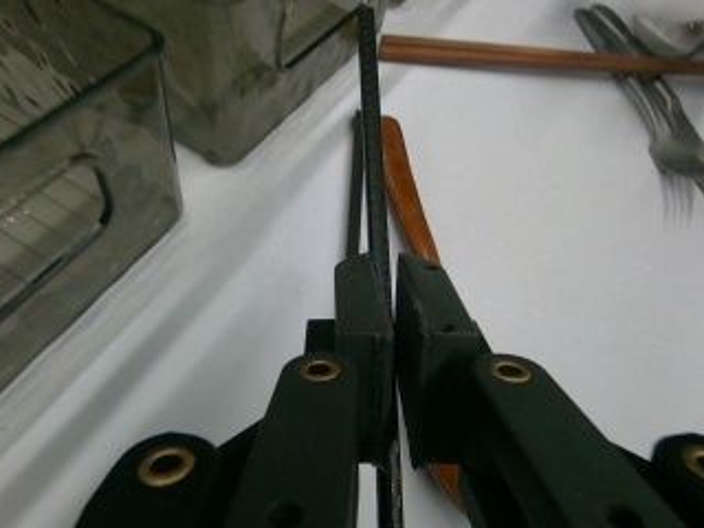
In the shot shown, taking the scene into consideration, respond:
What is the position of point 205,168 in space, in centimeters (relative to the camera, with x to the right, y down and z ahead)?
(-6.4, -4.2, 20.8)

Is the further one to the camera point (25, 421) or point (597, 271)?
point (597, 271)

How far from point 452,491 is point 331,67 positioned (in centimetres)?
20.2

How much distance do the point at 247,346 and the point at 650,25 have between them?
325mm

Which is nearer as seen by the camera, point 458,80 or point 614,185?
point 614,185

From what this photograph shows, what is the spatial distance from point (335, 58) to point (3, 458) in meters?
0.217

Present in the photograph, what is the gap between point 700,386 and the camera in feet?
0.650

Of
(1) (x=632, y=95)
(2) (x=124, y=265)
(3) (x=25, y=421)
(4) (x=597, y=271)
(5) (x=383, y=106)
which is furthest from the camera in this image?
(1) (x=632, y=95)

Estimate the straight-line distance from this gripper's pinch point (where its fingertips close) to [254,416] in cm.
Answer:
7.4

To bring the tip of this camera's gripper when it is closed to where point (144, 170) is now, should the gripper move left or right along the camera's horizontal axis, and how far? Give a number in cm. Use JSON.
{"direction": "left", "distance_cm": 7.5}

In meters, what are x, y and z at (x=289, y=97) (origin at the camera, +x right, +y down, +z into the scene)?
(-0.029, -0.077, 0.221)

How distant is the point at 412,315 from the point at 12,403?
5.34 inches

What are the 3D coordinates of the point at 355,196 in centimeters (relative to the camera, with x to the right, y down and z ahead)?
(0.1, -3.0, 21.4)

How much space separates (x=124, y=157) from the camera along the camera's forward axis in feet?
0.460

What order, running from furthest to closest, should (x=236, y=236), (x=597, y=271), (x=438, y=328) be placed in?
(x=597, y=271), (x=236, y=236), (x=438, y=328)

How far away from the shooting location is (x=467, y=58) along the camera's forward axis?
0.910 ft

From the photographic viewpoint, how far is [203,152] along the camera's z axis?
0.677 ft

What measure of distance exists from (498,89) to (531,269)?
4.85 inches

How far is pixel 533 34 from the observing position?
31.9 cm

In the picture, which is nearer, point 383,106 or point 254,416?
point 254,416

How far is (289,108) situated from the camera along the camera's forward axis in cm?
22.8

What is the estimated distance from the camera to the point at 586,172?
25.4 centimetres

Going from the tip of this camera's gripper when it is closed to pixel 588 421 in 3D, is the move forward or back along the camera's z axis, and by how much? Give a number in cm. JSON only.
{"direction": "back", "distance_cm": 5.2}

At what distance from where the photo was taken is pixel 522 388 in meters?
0.068

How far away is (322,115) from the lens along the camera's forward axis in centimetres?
23.8

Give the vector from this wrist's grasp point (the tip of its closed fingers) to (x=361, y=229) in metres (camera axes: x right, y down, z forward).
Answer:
(-0.003, -0.022, 0.095)

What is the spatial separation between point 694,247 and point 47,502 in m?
0.290
